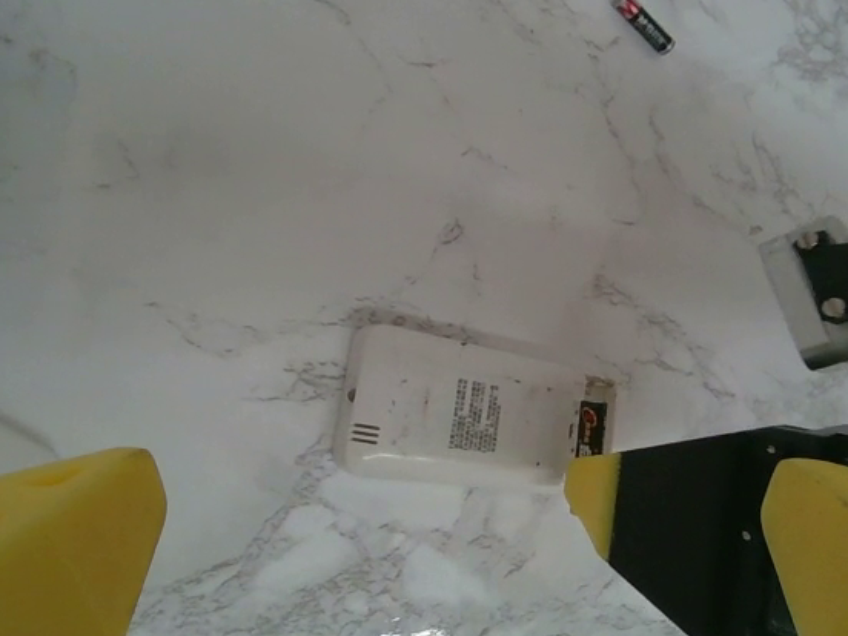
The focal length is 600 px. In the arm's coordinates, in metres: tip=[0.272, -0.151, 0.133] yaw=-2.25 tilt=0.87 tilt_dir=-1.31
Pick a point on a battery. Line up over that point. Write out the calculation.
Battery: pixel (626, 5)
Going straight down, the gripper lands at: (249, 434)
Offset right in the image ≈ 0.177 m
Offset up in the image ≈ 0.216 m
Image right, in the arm's axes = (cos(yaw), sin(yaw)) = (cos(-2.25), sin(-2.25)) = (-0.628, -0.778)
Image up, in the arm's axes = (-sin(yaw), cos(yaw)) = (0.778, -0.628)
Move = offset right × image right + offset up × image up = 0.177 × (-0.628, -0.778) + 0.216 × (0.778, -0.628) = (0.057, -0.273) m
Goal = tip + move = (0.272, -0.151) + (0.057, -0.273) = (0.329, -0.424) m
Distance to move = √(0.057² + (-0.273)²) = 0.279 m
Already lined up (within 0.02 m)? 0.279 ≥ 0.02, so no
